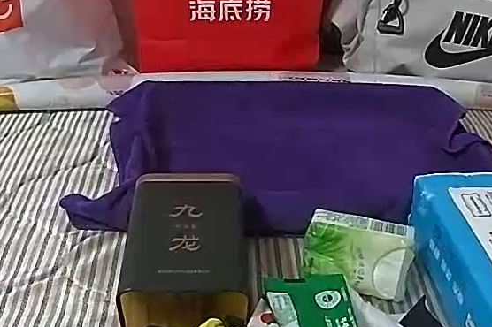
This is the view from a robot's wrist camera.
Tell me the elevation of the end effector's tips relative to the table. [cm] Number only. 19
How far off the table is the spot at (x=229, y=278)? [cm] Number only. 6
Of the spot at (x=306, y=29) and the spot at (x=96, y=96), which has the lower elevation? spot at (x=96, y=96)
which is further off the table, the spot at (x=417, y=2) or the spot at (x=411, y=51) spot at (x=417, y=2)
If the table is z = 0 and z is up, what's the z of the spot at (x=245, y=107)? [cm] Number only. 2
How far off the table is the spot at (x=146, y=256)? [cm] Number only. 6
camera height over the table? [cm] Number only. 30
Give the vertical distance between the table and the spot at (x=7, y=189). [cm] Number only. 0
